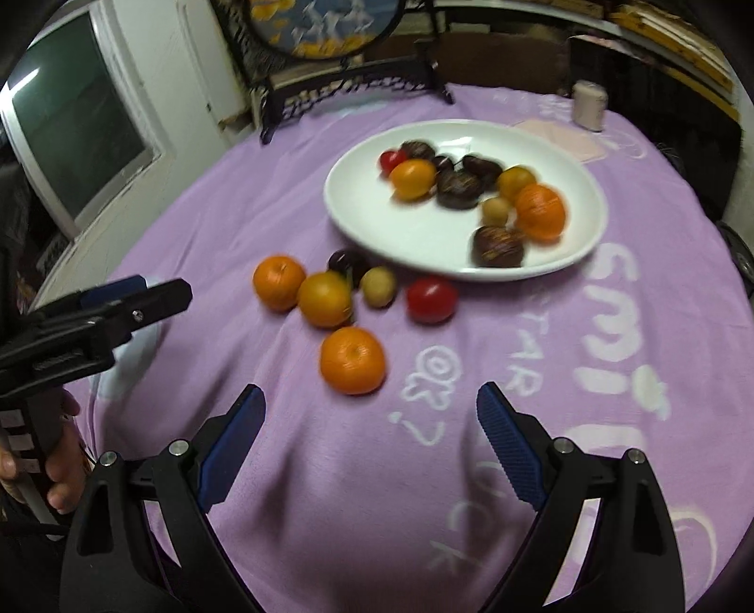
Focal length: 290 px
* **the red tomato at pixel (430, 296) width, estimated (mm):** 30
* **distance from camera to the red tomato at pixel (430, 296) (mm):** 168
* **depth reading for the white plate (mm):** 220
